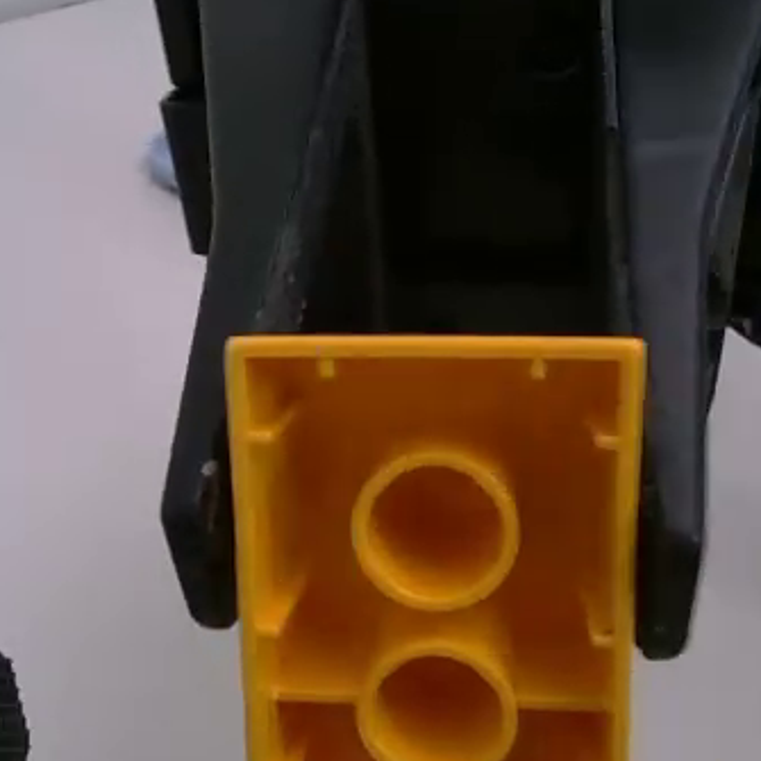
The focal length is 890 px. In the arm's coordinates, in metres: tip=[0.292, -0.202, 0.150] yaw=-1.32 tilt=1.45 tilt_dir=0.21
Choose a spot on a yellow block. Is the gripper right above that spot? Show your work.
Yellow block: at (437, 487)
Going straight down, the gripper lands at: (448, 693)
Offset right in the picture ≈ -0.009 m
Offset up in the picture ≈ -0.001 m
Picture right, in the arm's axes = (cos(yaw), sin(yaw)) = (cos(-1.32), sin(-1.32)) = (0.248, -0.969)
Picture up, in the arm's axes = (-sin(yaw), cos(yaw)) = (0.969, 0.248)
Move = offset right * picture right + offset up * picture up = -0.009 * (0.248, -0.969) + (-0.001) * (0.969, 0.248) = (-0.003, 0.008) m
Goal = tip + move = (0.292, -0.202) + (-0.003, 0.008) = (0.289, -0.194) m
Distance to move = sqrt((-0.003)^2 + 0.008^2) = 0.009 m
Lined up (within 0.02 m)? 0.009 < 0.02, so yes
